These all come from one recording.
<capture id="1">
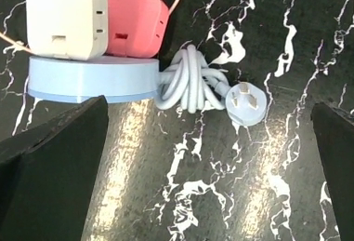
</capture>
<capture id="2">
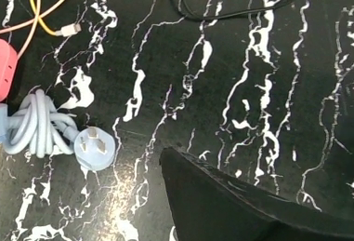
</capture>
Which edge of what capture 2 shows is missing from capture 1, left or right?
right
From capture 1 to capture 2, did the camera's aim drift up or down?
up
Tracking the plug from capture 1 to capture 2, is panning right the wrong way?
yes
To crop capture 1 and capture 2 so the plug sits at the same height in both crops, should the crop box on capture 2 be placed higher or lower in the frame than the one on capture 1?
lower
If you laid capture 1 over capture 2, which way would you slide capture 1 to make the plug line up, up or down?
down
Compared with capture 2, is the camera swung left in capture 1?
yes
